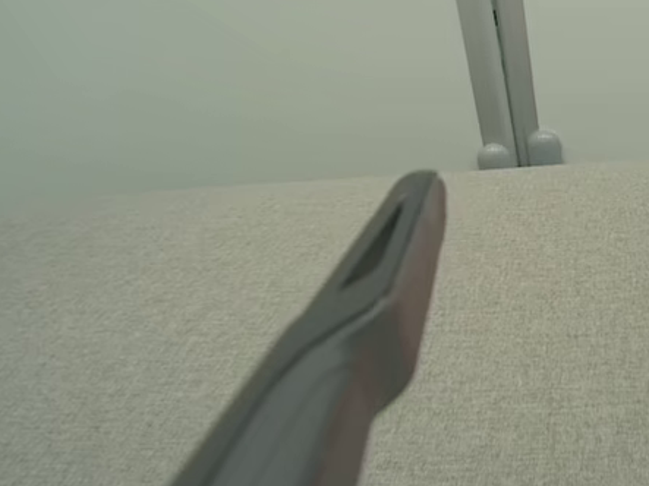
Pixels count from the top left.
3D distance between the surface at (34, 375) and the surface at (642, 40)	59.9 cm
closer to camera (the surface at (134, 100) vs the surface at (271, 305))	the surface at (271, 305)
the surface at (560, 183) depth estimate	45.0 cm
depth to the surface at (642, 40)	68.9 cm
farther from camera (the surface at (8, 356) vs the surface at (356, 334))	the surface at (8, 356)
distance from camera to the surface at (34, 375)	40.8 cm
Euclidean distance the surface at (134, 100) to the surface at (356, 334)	86.6 cm
